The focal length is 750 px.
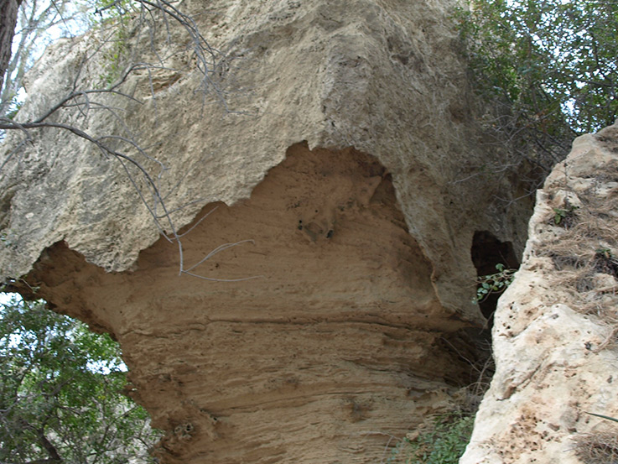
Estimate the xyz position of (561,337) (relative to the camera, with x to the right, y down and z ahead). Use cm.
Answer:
(126, 53, 373)

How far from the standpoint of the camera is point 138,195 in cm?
634

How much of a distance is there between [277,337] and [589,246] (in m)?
3.06

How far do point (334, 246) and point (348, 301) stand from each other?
0.49 meters

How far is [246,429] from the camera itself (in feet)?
22.6

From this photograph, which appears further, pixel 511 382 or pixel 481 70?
pixel 481 70

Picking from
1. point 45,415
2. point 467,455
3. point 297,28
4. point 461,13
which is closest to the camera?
point 467,455

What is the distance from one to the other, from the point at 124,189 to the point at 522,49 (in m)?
4.05

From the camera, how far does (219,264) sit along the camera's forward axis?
644 centimetres

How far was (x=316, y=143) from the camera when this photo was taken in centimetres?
563

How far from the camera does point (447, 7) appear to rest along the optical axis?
7.56 meters

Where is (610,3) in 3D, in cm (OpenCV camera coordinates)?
(292, -221, 707)

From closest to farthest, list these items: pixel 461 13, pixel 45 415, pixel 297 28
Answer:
pixel 297 28, pixel 461 13, pixel 45 415

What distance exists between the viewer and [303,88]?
591 centimetres

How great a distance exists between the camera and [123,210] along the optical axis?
6.42 meters

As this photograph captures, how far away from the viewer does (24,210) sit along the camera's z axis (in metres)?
6.99

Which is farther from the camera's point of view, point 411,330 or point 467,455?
point 411,330

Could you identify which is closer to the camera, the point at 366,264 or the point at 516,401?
the point at 516,401

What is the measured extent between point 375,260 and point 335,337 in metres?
0.77

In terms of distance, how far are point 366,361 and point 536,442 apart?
3328 mm

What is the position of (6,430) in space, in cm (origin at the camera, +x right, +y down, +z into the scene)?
(-324, 212, 823)

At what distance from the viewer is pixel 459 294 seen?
6.25 metres

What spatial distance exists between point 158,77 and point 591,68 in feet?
13.6
